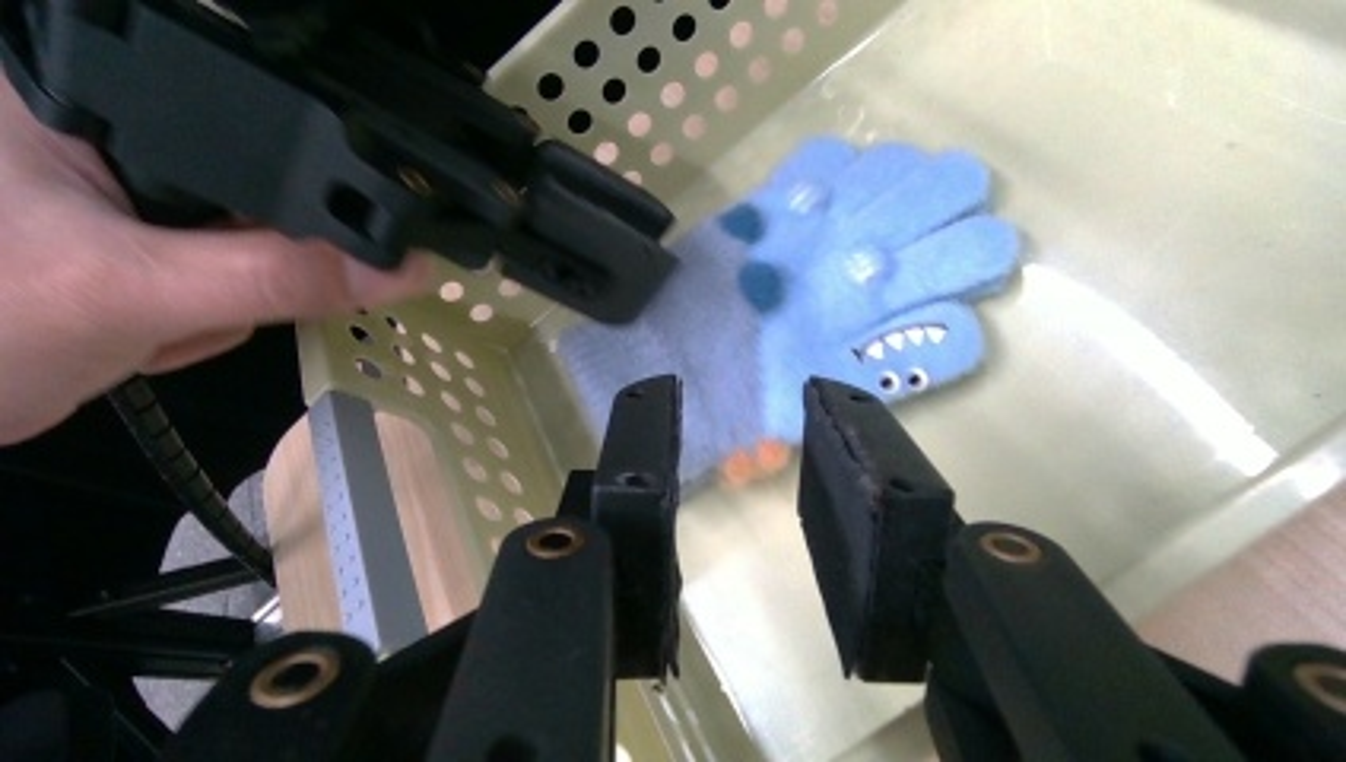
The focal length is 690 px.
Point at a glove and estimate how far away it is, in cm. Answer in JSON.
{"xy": [823, 284], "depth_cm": 19.3}
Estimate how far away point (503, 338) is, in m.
0.272
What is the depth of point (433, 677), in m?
0.064
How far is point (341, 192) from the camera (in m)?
0.124
